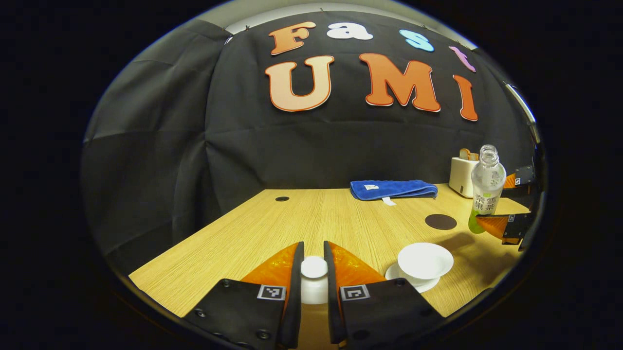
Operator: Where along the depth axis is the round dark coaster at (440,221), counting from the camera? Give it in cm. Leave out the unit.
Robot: 29.7
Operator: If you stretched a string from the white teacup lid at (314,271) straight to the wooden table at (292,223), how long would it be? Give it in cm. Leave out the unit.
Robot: 31.2
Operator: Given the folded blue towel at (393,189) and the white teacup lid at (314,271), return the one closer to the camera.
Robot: white teacup lid
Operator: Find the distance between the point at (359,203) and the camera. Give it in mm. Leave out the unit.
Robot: 518
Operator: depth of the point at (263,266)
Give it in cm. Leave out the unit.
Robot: 9.4
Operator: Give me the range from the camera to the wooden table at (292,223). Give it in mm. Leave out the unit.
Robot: 395
